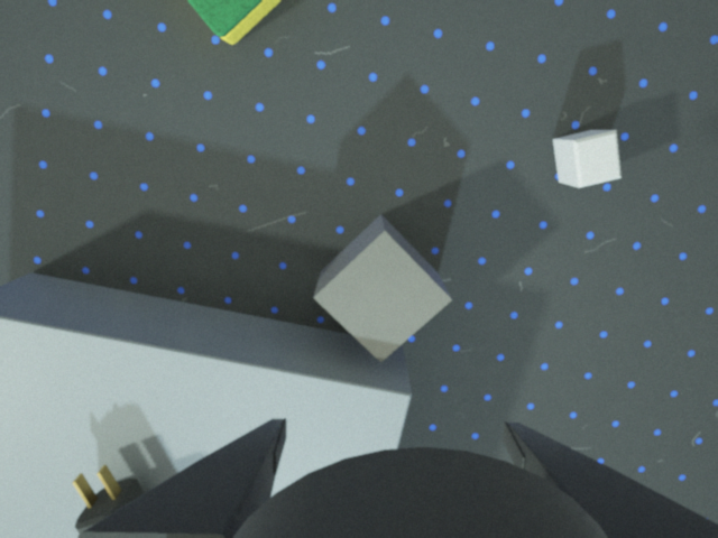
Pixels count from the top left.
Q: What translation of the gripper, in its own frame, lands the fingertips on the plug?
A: 13.1 cm left / 7.4 cm down / 6.7 cm forward
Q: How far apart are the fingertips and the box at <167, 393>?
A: 13.1 cm
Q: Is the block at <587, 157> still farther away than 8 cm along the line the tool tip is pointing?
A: yes
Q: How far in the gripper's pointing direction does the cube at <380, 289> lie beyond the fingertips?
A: 8.8 cm
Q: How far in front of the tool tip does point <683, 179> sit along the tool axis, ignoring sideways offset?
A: 13.3 cm
